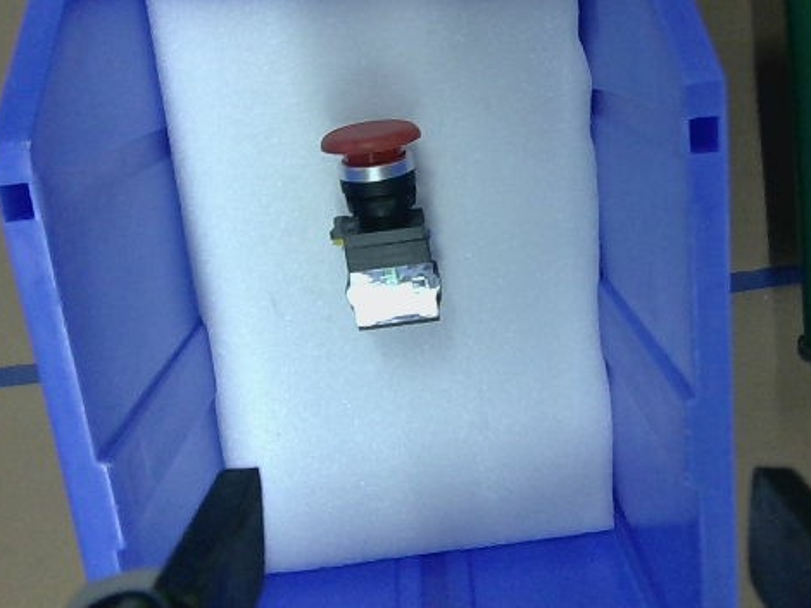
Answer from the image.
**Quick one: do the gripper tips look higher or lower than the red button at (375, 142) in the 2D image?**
The gripper tips are lower in the 2D image.

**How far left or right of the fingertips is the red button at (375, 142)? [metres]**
0.041 metres to the left or so.

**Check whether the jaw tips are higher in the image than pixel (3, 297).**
No.

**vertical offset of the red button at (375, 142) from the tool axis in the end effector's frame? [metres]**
Move 0.063 metres up.

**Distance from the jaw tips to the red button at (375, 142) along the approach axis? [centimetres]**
Roughly 14.3 centimetres.

